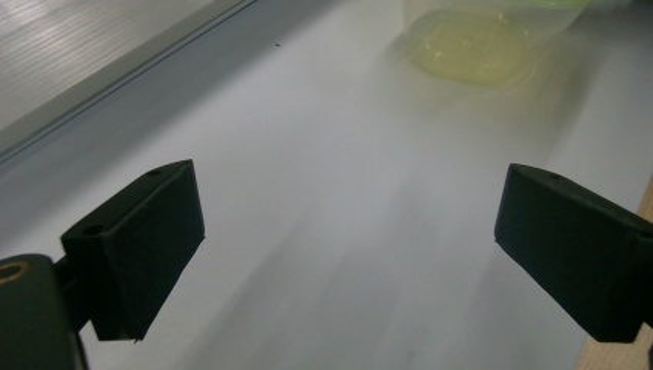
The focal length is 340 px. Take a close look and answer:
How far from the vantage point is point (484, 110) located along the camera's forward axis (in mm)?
173

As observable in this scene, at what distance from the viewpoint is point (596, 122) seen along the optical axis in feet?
0.554

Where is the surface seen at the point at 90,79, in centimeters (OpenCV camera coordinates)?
(-11.9, -5.3, 16.7)

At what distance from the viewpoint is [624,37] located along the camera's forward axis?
0.203 metres

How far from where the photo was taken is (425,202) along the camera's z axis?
0.146m

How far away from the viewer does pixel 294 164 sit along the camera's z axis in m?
0.156

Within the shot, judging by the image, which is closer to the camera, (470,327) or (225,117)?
(470,327)

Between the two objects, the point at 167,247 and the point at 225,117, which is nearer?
the point at 167,247

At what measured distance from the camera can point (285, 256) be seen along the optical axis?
0.438 feet

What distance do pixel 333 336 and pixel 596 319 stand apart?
7.7cm

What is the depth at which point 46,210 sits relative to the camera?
14.5 cm

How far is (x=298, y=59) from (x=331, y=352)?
6.07 inches

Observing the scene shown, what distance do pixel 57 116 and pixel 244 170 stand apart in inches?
3.85

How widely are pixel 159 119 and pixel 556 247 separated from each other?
176 mm

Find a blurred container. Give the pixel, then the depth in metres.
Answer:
(470, 47), 0.199 metres

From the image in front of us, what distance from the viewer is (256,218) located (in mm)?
143

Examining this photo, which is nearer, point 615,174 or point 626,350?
point 626,350

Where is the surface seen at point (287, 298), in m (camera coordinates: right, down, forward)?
(-0.015, 0.042, 0.125)
